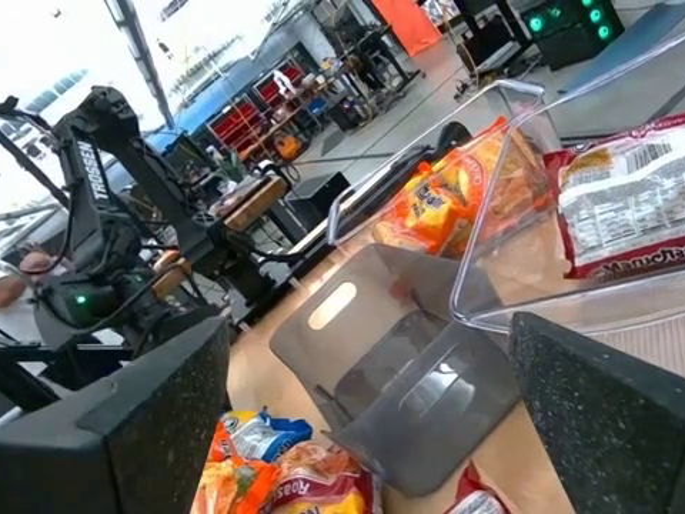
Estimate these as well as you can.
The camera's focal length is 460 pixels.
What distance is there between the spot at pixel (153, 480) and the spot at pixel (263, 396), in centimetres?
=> 51.5 cm
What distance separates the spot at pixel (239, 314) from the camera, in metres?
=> 0.789 m
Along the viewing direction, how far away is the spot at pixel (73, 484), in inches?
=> 1.9 in
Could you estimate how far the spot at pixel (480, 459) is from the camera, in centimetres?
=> 29.2 cm
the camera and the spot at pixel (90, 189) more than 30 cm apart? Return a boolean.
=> True
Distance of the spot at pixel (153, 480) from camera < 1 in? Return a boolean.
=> False
